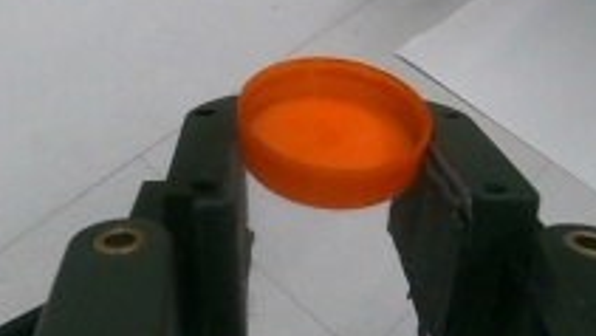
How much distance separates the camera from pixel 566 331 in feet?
0.218

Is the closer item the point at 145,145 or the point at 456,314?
the point at 456,314

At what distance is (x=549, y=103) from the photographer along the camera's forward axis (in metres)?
0.215

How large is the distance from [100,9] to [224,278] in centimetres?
18.2

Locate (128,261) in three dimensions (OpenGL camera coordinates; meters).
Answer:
(-0.020, -0.011, -0.071)

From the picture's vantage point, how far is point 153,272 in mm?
69

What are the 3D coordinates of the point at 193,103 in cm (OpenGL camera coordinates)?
(-3.5, 2.2, -20.7)

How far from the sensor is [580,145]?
20.5 centimetres

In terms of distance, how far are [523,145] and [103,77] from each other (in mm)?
143

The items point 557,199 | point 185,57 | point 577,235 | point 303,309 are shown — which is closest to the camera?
point 577,235

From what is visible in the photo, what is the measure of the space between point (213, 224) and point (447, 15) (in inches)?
7.40

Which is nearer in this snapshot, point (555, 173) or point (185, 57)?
point (555, 173)

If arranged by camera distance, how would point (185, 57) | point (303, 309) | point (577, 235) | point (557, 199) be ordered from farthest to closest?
point (185, 57) → point (557, 199) → point (303, 309) → point (577, 235)

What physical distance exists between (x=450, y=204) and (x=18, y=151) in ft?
0.499

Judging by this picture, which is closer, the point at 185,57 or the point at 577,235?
the point at 577,235

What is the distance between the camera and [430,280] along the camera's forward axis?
0.090m

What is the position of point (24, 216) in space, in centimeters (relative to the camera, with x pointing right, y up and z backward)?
(-8.0, -1.4, -17.6)

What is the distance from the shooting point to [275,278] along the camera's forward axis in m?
0.169

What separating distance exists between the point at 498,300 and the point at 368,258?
0.091 metres

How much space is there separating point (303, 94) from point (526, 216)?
1.75 inches

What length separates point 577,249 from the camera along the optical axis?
7.5 cm

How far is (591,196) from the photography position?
0.192 m

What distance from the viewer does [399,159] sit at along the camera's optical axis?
9.3 centimetres
